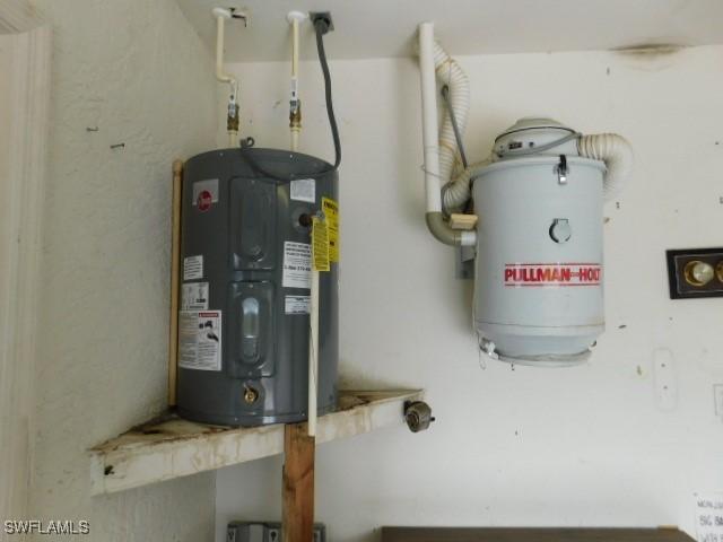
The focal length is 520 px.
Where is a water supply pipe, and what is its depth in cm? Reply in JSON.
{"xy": [295, 96], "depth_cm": 165.2}
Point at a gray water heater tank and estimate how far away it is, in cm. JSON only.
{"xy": [252, 287], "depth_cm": 142.3}
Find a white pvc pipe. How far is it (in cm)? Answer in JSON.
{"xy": [428, 115], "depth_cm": 180.6}
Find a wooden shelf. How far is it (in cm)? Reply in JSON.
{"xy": [227, 444], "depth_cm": 139.3}
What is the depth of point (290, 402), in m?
1.446
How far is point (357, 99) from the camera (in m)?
2.050
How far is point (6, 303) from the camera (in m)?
1.077
